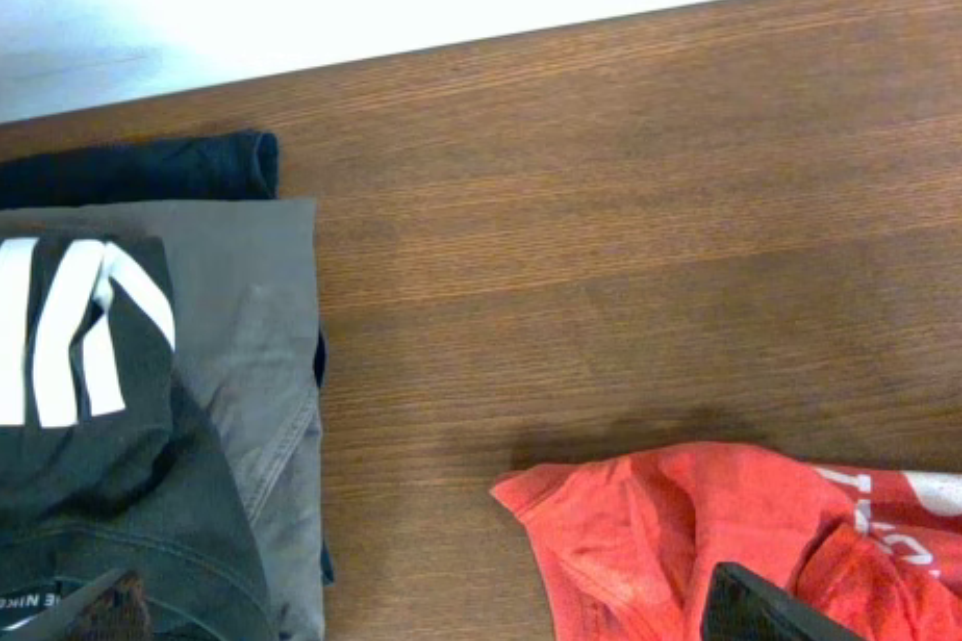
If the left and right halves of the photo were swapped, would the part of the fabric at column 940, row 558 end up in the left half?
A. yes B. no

A

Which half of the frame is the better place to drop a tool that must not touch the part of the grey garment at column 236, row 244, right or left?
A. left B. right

B

